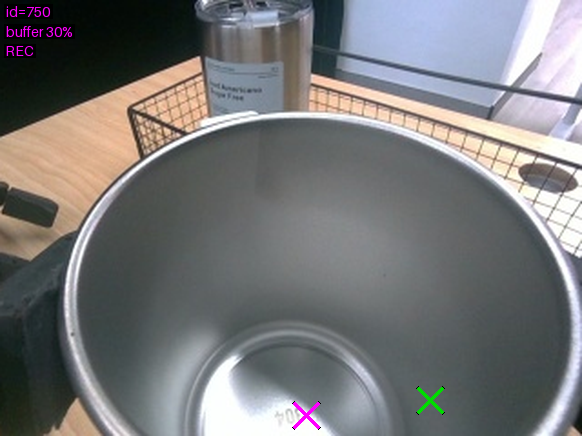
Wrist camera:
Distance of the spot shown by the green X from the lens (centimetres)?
The depth is 9.6 cm.
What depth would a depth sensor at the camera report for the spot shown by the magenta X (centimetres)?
It's 10.3 cm away.
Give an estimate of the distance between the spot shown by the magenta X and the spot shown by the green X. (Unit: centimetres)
Around 3.1 cm, point to point.
